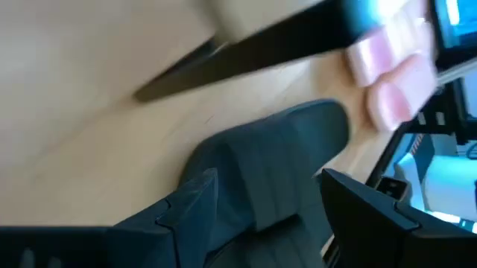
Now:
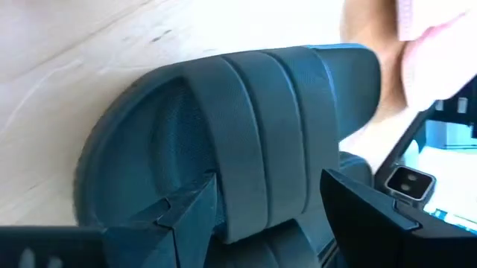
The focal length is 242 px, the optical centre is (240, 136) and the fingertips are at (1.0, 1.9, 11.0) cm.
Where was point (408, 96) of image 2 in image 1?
[376, 124]
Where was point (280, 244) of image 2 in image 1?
[294, 233]
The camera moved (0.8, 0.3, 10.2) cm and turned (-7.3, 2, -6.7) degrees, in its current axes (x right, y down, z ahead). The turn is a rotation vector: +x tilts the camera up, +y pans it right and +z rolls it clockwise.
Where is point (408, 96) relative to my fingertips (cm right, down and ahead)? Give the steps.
In image 1: (376, 124)
Lens distortion: small
Corrected for the turn = (376, 124) rotated by (7.3, -2, 6.7) degrees = (369, 109)
Shift in x = 369 − 408 = -39 px
Pixels from centre = 369 − 240 = 129 px
Depth = (focal length × move right − pixels from centre × move ahead) ÷ shift = (242 × 0.8 − 129 × 10.2) ÷ (-39) = (193.6 − 1315.8) ÷ (-39) = -1122.2 ÷ (-39) = 28.8 cm
Right of the camera ≈ 20.2 cm
Down from the camera ≈ -4.9 cm
Offset = (right, down, depth) − fingertips = (20.2, -4.9, 28.8) − (1.0, 1.9, 11.0) = (19.2, -6.8, 17.8) cm
Between the fingers? no
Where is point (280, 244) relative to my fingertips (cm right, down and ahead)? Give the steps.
In image 1: (294, 233)
Lens distortion: small
Corrected for the turn = (294, 233) rotated by (7.3, -2, 6.7) degrees = (274, 203)
Shift in y = 203 − 244 = -41 px
Pixels from centre = 203 − 136 = 67 px
Depth = (focal length × move down − pixels from centre × move ahead) ÷ shift = (242 × 0.3 − 67 × 10.2) ÷ (-41) = (72.6 − 683.4) ÷ (-41) = -610.8 ÷ (-41) = 14.9 cm
Right of the camera = (x − centre x) × depth ÷ focal length = (280 − 240) × 14.9 ÷ 242 = 2.5 cm
Down from the camera = (y − centre y) × depth ÷ focal length = (244 − 136) × 14.9 ÷ 242 = 6.6 cm
Offset = (right, down, depth) − fingertips = (2.5, 6.6, 14.9) − (1.0, 1.9, 11.0) = (1.5, 4.7, 3.9) cm
Between the fingers? no
